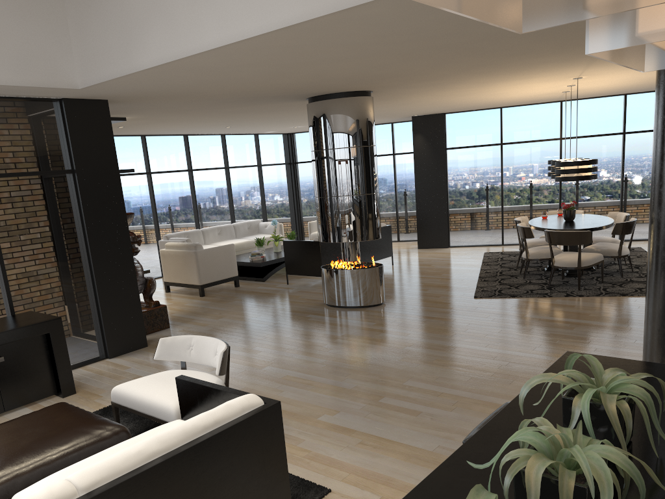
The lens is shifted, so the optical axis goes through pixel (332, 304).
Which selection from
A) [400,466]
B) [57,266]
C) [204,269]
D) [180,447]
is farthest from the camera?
[204,269]

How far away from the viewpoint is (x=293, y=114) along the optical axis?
9.33m

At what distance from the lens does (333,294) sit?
25.4ft

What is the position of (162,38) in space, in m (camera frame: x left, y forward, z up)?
(1.30, 4.38, 2.03)

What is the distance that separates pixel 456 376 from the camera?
5.00 meters

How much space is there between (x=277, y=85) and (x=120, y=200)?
2.11m

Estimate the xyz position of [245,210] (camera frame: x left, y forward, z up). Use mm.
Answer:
(1985, 13031, 2127)

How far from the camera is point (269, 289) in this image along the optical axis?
9379 mm

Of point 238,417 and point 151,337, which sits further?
point 151,337

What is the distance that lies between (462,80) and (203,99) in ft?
10.0

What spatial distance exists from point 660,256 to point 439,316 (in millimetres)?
4094

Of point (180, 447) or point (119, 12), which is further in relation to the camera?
point (119, 12)

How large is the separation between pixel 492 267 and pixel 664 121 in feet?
22.8

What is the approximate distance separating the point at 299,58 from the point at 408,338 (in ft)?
9.87

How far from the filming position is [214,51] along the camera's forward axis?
13.6ft

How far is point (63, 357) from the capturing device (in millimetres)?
5224

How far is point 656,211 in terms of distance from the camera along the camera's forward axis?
2858mm

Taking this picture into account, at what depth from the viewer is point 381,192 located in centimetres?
1358

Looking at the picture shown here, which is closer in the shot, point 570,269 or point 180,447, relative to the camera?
point 180,447

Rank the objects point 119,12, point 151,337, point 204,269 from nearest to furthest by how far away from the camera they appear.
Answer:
1. point 119,12
2. point 151,337
3. point 204,269

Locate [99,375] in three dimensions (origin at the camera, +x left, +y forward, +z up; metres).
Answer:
(2.36, 5.81, -0.72)

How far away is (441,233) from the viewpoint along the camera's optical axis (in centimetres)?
1210

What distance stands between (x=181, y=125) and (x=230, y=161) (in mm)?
3070
